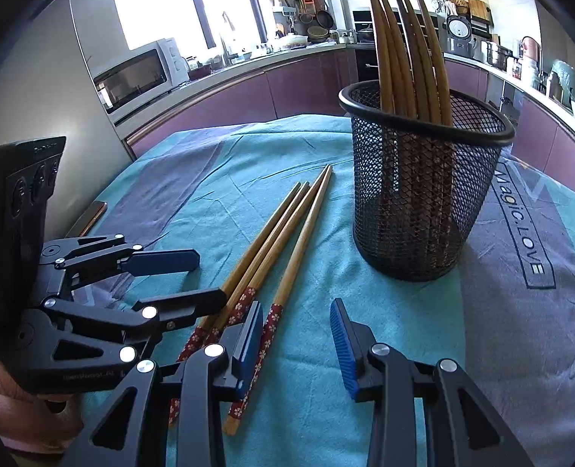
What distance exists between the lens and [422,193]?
86 millimetres

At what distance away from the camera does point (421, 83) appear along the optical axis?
0.101 meters

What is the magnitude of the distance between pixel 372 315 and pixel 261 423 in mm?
83

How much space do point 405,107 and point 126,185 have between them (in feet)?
1.291

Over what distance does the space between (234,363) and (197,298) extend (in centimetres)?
5.2

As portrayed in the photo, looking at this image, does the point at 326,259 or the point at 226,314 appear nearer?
the point at 226,314

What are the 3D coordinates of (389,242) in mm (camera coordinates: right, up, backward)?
(56, -4, -118)

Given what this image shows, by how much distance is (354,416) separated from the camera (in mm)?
81

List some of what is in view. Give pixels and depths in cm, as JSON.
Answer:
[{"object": "holder", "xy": [417, 200], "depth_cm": 9.0}]

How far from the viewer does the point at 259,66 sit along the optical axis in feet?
2.835

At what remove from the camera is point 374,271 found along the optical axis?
0.434 ft

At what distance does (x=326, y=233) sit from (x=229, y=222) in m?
0.081

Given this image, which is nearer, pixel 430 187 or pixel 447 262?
pixel 430 187

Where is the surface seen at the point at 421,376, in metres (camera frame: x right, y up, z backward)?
(0.047, -0.050, -0.059)

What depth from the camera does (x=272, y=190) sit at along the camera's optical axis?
8.13 inches

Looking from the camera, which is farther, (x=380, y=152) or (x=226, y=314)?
(x=226, y=314)

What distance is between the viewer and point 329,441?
0.243 ft

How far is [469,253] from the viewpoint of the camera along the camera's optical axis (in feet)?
0.410
